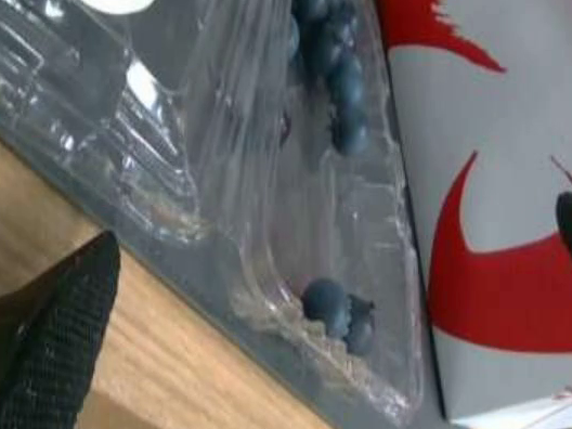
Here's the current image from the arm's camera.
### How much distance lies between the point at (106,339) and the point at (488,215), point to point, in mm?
Approx. 283 millimetres

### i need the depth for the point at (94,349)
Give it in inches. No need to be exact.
Approx. 4 inches

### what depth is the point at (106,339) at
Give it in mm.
Approx. 130 millimetres

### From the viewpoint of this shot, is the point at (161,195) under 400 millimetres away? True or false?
True

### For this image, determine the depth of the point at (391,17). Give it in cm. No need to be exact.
Approx. 44 centimetres

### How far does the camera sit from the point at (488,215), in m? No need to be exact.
Approx. 0.35 metres

